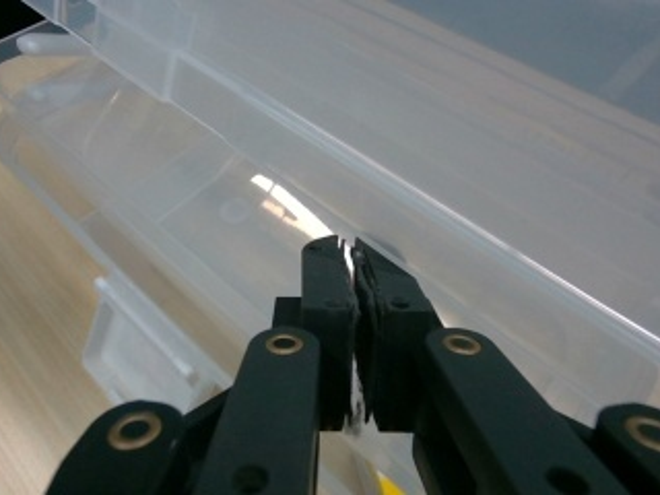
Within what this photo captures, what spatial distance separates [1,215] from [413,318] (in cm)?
35.4

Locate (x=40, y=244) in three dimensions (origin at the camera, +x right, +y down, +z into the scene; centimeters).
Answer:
(-20.7, -0.2, 30.8)

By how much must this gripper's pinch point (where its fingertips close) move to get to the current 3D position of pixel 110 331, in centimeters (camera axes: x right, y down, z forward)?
(-10.3, 3.2, 8.5)

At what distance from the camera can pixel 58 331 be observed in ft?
0.901

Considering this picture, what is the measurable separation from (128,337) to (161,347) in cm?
3.4

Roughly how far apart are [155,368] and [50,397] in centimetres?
11.7

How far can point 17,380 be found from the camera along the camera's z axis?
25.6 cm

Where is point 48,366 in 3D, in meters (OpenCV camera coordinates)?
(-0.171, 0.072, 0.261)

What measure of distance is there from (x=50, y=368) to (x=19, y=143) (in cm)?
20.9

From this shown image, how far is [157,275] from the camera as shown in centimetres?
29.8

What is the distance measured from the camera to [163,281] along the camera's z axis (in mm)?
296

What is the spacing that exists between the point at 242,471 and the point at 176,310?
254 mm

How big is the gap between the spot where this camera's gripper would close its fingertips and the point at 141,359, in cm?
12.4

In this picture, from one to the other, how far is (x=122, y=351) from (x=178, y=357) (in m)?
0.047

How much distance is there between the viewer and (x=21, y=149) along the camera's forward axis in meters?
0.355

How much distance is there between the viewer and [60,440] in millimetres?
240

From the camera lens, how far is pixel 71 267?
0.300 m

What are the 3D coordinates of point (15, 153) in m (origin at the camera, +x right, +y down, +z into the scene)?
(-0.258, -0.077, 0.352)

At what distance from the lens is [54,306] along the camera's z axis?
28.3cm

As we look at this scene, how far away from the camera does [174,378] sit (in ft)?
0.565
